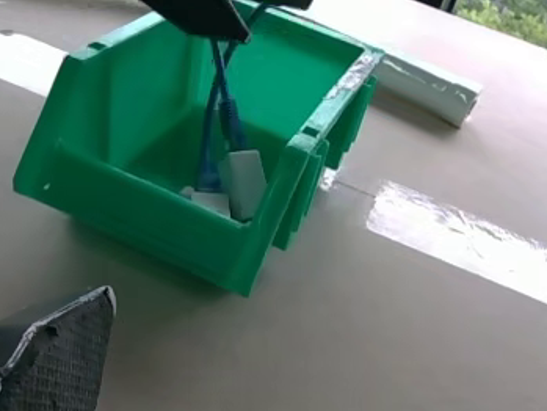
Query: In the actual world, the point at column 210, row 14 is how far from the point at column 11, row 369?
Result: 22.4 cm
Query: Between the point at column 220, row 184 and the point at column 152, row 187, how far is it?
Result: 5.2 cm
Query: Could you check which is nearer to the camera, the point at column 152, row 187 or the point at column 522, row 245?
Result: the point at column 152, row 187
